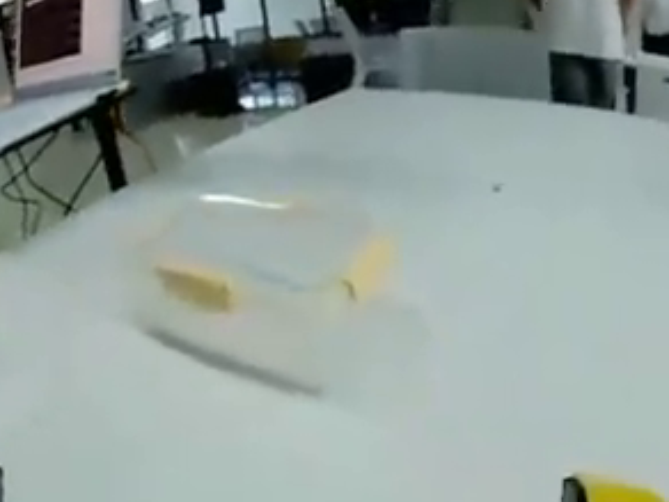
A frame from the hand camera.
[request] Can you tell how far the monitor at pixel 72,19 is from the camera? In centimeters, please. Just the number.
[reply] 64.3
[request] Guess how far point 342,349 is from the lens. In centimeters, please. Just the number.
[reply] 32.3
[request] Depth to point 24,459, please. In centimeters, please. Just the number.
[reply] 23.4
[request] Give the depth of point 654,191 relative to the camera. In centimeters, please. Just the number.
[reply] 53.1
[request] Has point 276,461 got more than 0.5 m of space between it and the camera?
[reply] No.
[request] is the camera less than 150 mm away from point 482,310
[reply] No.
